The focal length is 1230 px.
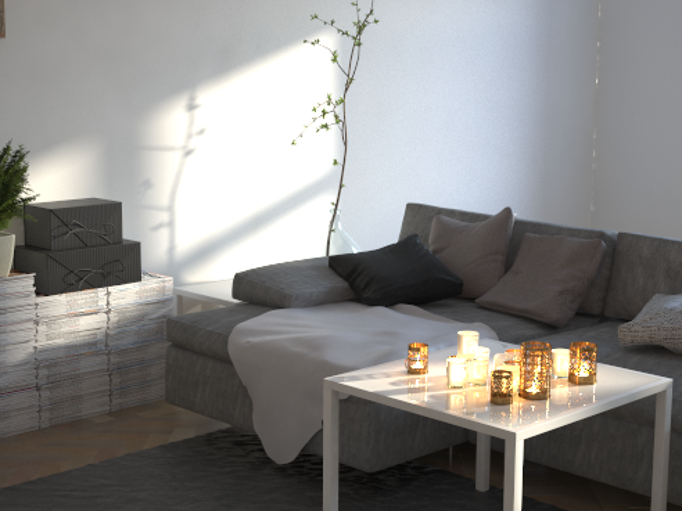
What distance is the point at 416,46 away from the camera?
616 cm

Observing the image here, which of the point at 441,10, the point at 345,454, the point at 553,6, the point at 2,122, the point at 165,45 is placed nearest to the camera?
the point at 345,454

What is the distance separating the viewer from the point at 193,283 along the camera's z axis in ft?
17.6

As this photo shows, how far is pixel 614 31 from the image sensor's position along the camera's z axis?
23.5ft

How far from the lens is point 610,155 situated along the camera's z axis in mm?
7269

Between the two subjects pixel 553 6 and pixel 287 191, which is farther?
pixel 553 6

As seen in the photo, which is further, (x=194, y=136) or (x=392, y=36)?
(x=392, y=36)

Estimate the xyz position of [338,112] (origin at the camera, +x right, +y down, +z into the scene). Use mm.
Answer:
(-10, -679, 5836)

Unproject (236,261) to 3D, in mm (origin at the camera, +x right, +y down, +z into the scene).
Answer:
(-469, 24, 5507)

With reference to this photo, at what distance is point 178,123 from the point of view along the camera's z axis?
17.0 ft

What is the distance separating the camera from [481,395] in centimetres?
328

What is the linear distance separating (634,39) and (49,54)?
3.69 m

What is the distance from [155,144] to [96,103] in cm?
34

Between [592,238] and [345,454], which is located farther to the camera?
[592,238]

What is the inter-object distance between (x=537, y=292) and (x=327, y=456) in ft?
4.77

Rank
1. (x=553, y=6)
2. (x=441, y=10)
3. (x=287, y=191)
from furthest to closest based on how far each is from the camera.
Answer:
(x=553, y=6) > (x=441, y=10) > (x=287, y=191)

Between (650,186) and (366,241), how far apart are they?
198 cm

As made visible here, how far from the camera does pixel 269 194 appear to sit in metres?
5.60

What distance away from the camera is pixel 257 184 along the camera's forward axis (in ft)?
18.2

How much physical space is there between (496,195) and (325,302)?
232cm

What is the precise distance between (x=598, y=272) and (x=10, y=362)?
2.21m

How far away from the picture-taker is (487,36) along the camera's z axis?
653cm

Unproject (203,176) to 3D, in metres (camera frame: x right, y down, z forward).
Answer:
(-0.60, -0.34, 5.31)
